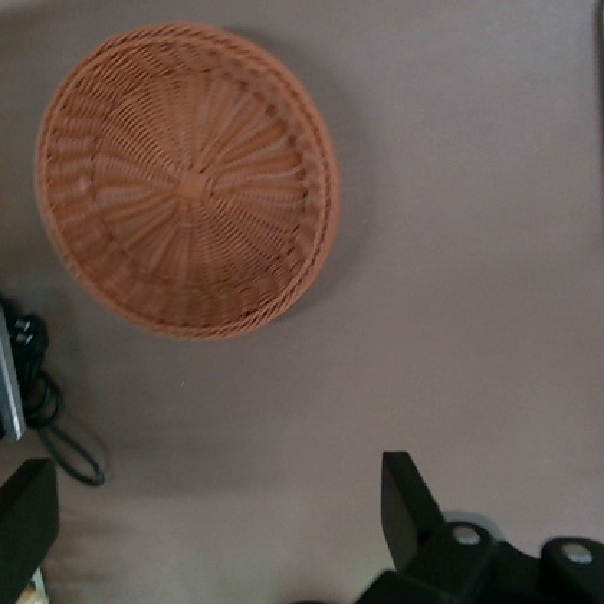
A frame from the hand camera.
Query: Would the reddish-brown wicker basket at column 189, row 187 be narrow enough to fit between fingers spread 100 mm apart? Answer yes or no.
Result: no
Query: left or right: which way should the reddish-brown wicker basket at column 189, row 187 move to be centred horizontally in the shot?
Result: right
